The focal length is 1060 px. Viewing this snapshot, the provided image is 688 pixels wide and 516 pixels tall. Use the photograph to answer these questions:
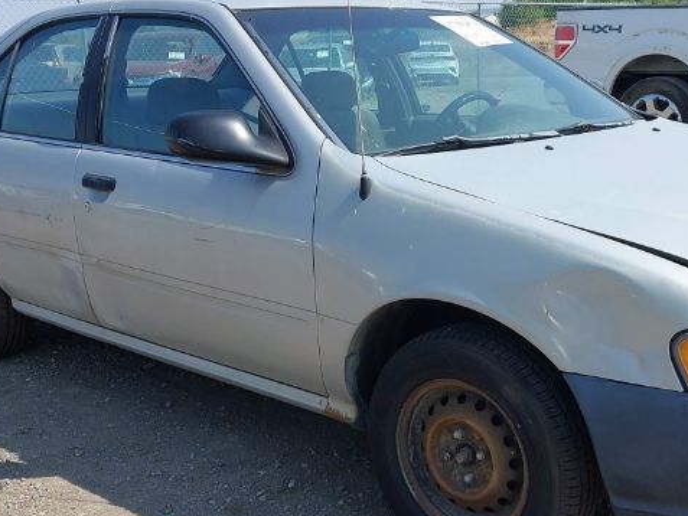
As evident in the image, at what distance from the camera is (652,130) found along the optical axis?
13.3 feet

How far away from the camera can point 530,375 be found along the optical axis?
282 centimetres

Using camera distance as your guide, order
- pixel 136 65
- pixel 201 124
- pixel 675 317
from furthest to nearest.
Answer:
pixel 136 65
pixel 201 124
pixel 675 317

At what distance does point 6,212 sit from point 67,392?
2.76 feet

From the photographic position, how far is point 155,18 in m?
4.22

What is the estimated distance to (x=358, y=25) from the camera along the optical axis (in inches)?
160

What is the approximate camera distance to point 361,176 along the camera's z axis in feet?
10.8

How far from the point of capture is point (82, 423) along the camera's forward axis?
14.8ft

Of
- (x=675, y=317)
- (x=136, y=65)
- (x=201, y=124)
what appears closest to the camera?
(x=675, y=317)

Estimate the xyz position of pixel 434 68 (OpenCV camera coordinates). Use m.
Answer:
(0.35, -0.73, 4.05)

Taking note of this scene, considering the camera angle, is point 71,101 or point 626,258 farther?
point 71,101

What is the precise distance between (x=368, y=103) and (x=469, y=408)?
3.92 ft

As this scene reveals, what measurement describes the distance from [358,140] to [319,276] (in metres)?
0.47

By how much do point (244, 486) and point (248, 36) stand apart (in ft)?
5.24

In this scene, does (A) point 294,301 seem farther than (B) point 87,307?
No

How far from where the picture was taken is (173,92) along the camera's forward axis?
13.2ft

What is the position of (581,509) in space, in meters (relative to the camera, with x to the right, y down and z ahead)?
(0.64, 0.68, 2.82)

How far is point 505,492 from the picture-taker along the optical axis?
301 cm

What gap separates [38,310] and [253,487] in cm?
157

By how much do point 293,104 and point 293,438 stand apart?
140cm

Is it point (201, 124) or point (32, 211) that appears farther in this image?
point (32, 211)

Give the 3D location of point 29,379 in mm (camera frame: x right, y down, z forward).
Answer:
(-1451, 565, 5039)

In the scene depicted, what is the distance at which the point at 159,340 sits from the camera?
4124 millimetres
